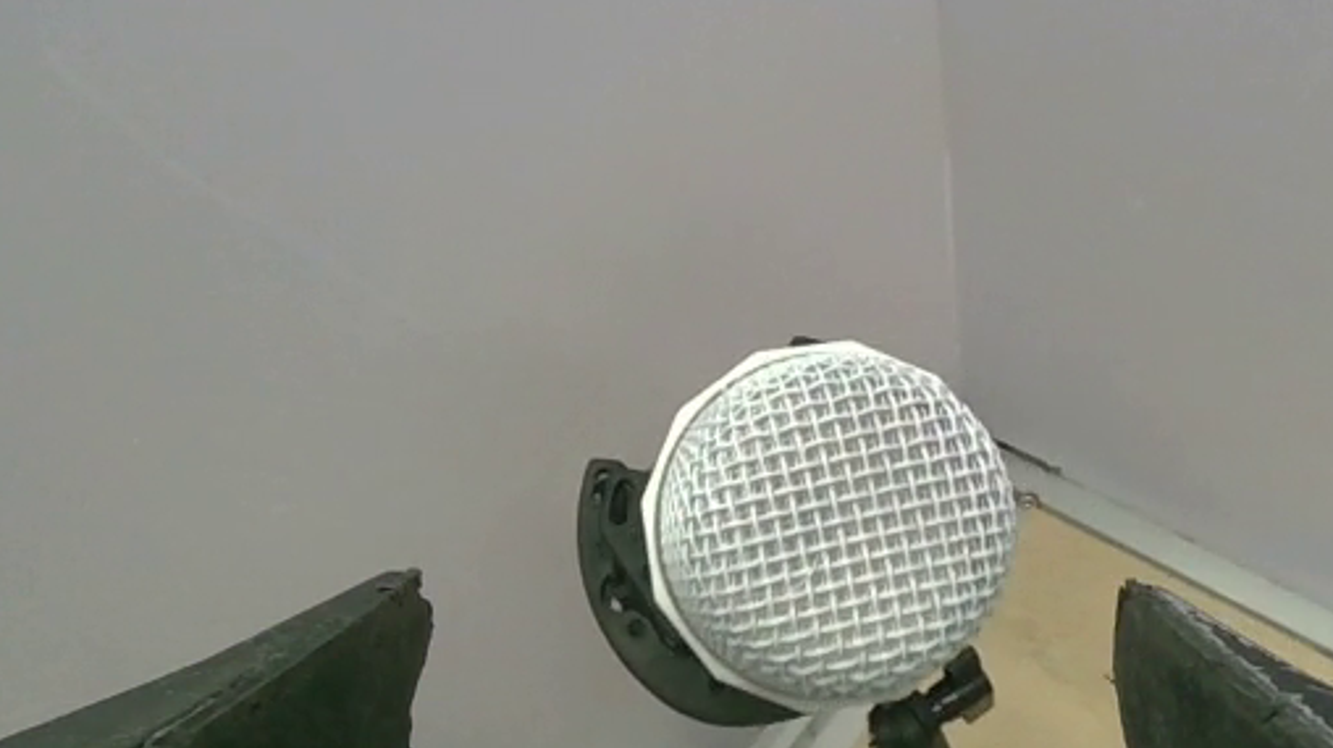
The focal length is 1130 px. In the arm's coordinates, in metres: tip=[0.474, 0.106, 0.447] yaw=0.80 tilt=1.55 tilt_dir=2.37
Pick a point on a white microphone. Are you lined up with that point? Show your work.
White microphone: at (827, 510)
Spot straight below the gripper: (773, 602)
Error right in the image ≈ 0.011 m
Error up in the image ≈ -0.001 m
Image right, in the arm's axes = (cos(yaw), sin(yaw)) = (cos(0.80), sin(0.80)) = (0.697, 0.717)
Image up, in the arm's axes = (-sin(yaw), cos(yaw)) = (-0.717, 0.697)
Move = error right × image right + error up × image up = 0.011 × (0.697, 0.717) + (-0.001) × (-0.717, 0.697) = (0.008, 0.007) m
Goal = tip + move = (0.474, 0.106) + (0.008, 0.007) = (0.482, 0.113) m
Distance to move = √(0.008² + 0.007²) = 0.011 m
Lined up (within 0.02 m)? 0.011 < 0.02, so yes
